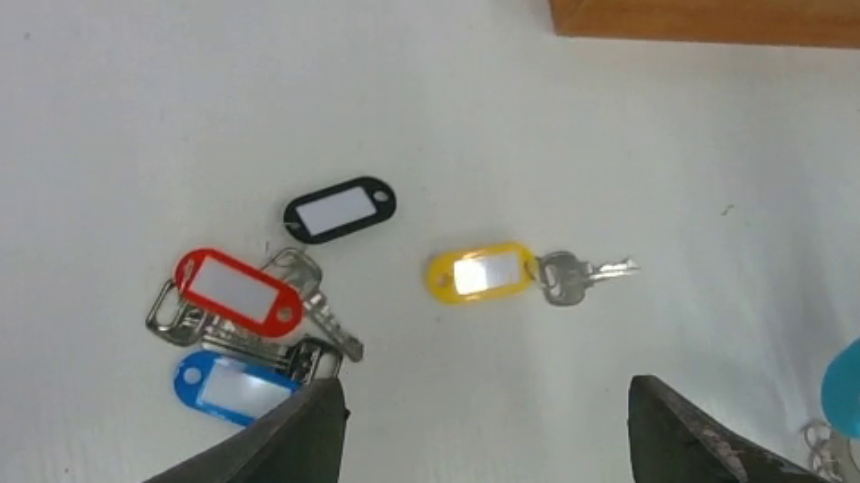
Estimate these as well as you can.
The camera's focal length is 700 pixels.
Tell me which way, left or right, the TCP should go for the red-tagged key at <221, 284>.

left

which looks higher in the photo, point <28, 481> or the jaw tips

the jaw tips

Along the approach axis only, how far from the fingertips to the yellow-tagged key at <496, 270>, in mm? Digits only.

122

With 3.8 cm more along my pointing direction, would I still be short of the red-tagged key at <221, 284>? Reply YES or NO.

YES

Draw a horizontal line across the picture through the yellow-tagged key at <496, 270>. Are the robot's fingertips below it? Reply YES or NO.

YES

